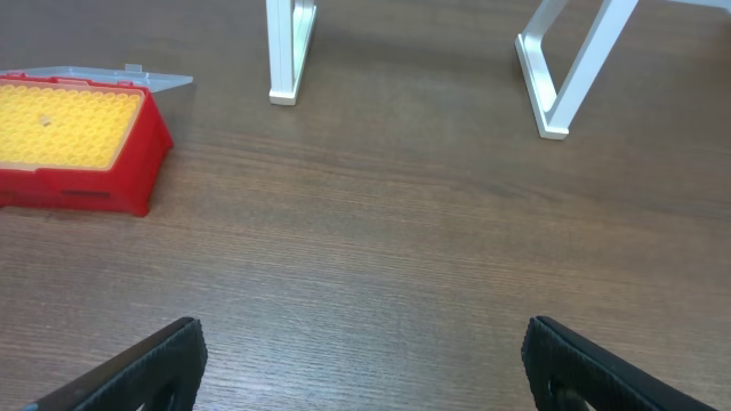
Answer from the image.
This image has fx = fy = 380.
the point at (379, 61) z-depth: 0.437 m.
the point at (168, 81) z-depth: 0.380 m.
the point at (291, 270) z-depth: 0.289 m.
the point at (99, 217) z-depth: 0.296 m.
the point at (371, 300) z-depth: 0.283 m.
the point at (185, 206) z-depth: 0.309 m.
